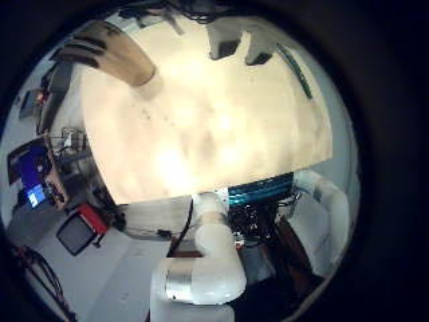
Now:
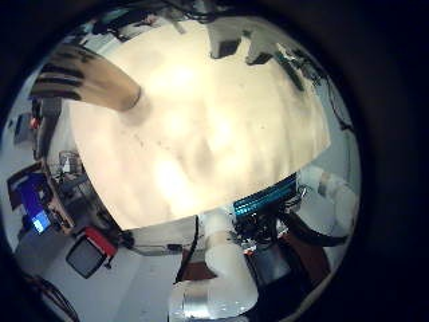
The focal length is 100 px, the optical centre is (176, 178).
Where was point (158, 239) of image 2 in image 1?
[149, 224]
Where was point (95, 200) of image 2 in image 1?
[93, 178]
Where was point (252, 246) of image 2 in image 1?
[241, 240]
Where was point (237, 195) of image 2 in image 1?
[235, 181]
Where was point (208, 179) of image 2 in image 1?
[208, 160]
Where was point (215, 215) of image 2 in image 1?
[209, 197]
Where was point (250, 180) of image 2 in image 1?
[248, 169]
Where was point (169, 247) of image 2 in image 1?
[159, 233]
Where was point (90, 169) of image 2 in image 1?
[95, 137]
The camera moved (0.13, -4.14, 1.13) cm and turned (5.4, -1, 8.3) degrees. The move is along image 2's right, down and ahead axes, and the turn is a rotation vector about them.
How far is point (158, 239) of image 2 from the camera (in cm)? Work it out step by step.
Match in image 1: (149, 224)
Lens distortion: too large to triangulate
Depth ≈ 139.7 cm
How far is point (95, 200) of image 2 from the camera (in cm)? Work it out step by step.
Match in image 1: (93, 178)
Lens distortion: too large to triangulate
Depth ≈ 132.2 cm
